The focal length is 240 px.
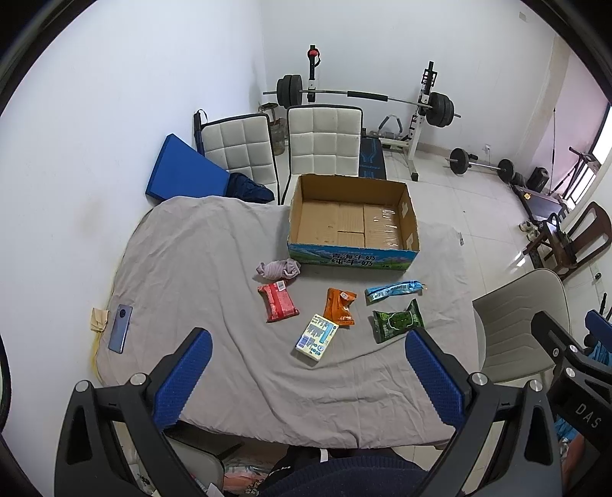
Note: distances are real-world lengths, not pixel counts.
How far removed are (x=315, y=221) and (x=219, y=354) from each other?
0.42 metres

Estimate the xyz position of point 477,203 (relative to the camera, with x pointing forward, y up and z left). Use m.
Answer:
(1.711, 0.518, -1.537)

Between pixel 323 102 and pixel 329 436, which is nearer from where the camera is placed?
pixel 329 436

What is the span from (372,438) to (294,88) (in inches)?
79.17

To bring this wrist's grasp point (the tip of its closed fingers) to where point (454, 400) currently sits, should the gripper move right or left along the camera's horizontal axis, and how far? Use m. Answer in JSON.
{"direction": "right", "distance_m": 0.052}

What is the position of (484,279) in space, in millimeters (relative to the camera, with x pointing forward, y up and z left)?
(1297, -135, -1208)

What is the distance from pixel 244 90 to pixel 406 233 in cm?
165.2

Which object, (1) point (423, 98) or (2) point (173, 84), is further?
(1) point (423, 98)

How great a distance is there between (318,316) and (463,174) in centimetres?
236.9

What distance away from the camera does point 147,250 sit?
1.945 feet

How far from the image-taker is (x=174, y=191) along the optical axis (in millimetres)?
832

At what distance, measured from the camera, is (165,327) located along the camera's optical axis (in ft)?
1.53

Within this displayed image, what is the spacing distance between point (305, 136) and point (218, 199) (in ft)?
2.20

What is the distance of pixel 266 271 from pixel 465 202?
1.96 metres

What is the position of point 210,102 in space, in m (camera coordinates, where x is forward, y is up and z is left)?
(1.037, 0.904, 0.564)

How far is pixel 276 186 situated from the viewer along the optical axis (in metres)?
1.25

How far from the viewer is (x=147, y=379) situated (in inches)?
2.51

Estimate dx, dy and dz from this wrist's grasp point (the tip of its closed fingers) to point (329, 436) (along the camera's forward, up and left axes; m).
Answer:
(0.222, -0.300, -0.037)

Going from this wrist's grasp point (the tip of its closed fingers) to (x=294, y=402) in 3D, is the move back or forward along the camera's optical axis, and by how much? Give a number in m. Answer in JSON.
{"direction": "forward", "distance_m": 0.263}

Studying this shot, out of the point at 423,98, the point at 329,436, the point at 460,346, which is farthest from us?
the point at 423,98

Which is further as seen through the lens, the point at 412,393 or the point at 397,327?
the point at 397,327

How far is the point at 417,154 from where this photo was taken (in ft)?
6.85

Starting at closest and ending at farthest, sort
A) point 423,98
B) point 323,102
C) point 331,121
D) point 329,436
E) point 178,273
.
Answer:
point 329,436, point 178,273, point 331,121, point 423,98, point 323,102

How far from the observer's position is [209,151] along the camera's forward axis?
3.493ft

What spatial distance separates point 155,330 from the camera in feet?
1.51

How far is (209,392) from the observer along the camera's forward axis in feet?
1.29

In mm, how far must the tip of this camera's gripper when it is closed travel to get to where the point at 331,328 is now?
353
